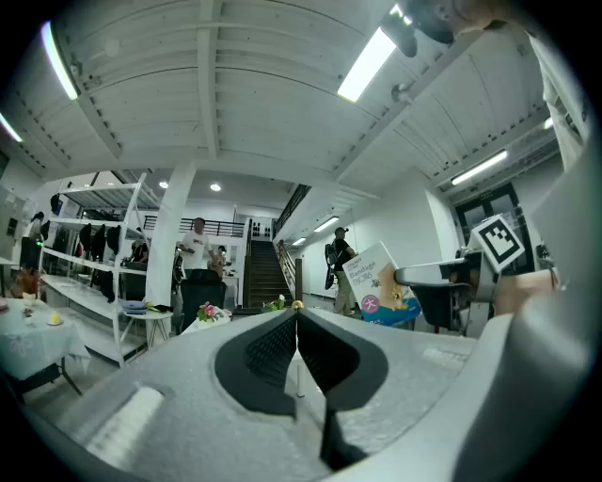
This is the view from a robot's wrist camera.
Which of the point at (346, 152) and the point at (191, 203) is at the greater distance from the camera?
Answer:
the point at (191, 203)
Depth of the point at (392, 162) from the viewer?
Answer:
roughly 2.05 metres
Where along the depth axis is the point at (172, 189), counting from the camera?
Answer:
roughly 1.45 metres
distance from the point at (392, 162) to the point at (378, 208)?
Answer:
roughly 1.07 metres
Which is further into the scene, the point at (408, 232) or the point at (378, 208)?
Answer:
the point at (378, 208)
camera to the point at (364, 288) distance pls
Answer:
roughly 0.22 metres
